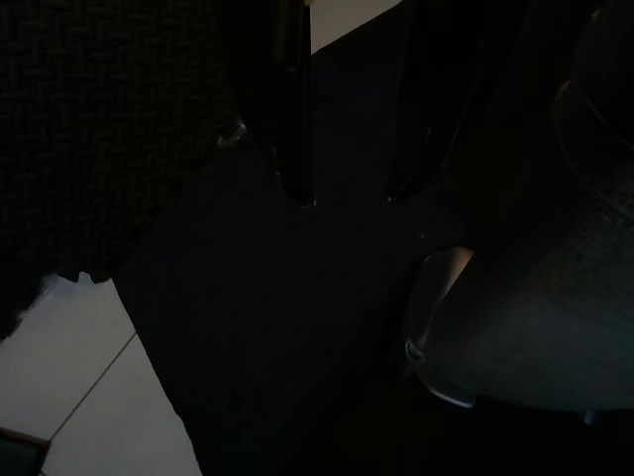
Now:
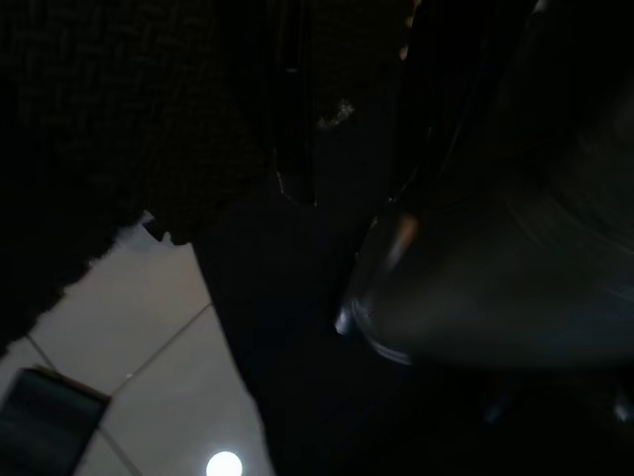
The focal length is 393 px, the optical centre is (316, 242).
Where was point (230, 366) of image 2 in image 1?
[156, 391]
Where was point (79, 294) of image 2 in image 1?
[15, 345]
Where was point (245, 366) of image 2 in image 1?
[169, 388]
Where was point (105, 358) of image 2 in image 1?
[42, 402]
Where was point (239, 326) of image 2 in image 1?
[160, 351]
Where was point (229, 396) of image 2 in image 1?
[158, 420]
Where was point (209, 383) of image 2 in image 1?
[138, 410]
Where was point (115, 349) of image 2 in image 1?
[51, 392]
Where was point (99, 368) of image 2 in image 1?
[37, 413]
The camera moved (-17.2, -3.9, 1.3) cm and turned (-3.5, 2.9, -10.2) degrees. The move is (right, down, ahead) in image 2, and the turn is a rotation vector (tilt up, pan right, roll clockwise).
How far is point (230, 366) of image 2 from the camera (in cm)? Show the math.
Same point in image 1: (156, 391)
Lens distortion: small
With the camera's turn undone = (156, 391) rotated by (3.5, -2.9, 10.2) degrees = (114, 335)
Shift in x = 114 - 230 = -116 px
Pixels from centre = 114 - 316 = -202 px
Depth = (focal length * move right - pixels from centre * move ahead) / shift = (393 * (-17.2) - (-202) * 1.3) / (-116) = (-6759.6 - (-262.6)) / (-116) = -6497 / (-116) = 56.0 cm
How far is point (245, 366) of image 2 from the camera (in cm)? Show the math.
Same point in image 1: (169, 388)
Lens distortion: small
With the camera's turn undone = (169, 388) rotated by (3.5, -2.9, 10.2) degrees = (127, 334)
Shift in x = 127 - 245 = -118 px
Pixels from centre = 127 - 316 = -189 px
Depth = (focal length * move right - pixels from centre * move ahead) / shift = (393 * (-17.2) - (-189) * 1.3) / (-118) = (-6759.6 - (-245.7)) / (-118) = -6513.9 / (-118) = 55.2 cm
